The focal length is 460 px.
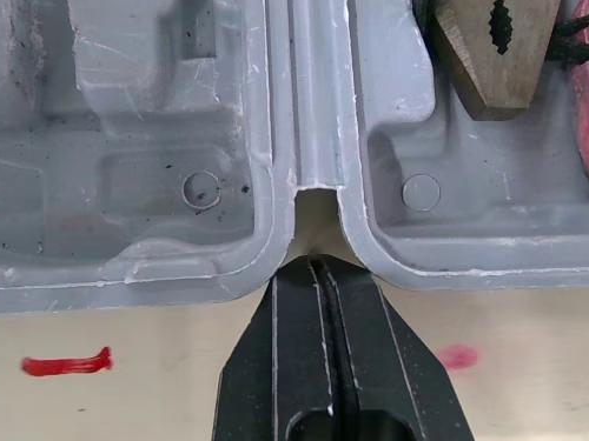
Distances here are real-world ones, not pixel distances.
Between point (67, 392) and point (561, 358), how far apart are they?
12.7 cm

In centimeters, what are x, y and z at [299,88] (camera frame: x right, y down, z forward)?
(0.1, -2.4, 8.4)

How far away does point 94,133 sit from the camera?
0.355 feet

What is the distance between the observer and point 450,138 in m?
0.110

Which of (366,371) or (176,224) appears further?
(176,224)

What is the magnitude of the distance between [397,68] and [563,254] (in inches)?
1.81

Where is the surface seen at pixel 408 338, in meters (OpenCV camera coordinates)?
(0.016, 0.017, 0.067)

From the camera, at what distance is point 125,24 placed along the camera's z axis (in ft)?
0.312

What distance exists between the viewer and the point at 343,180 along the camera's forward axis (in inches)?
3.23

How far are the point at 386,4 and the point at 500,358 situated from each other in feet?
0.286

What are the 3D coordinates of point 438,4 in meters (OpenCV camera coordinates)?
(0.031, -0.046, 0.102)

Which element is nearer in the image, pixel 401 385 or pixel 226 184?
pixel 401 385

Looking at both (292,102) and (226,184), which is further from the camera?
(226,184)

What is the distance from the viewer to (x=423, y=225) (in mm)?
107

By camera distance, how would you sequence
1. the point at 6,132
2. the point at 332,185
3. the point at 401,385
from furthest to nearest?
1. the point at 6,132
2. the point at 332,185
3. the point at 401,385

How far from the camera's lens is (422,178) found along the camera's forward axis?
10.8 centimetres

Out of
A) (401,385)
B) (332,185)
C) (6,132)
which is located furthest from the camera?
(6,132)

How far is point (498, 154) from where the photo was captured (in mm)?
111

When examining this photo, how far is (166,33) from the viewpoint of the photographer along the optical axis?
0.099m

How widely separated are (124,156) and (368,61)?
0.059 metres

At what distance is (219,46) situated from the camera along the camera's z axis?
0.105 meters

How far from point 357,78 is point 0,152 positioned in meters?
0.086

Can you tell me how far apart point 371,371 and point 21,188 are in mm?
93
